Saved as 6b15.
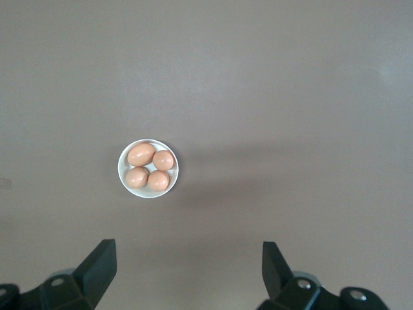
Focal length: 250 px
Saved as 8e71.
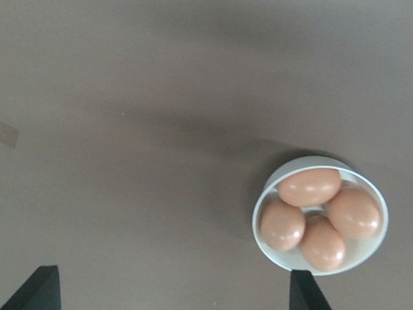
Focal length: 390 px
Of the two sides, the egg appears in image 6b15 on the left.
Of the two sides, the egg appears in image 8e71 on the right.
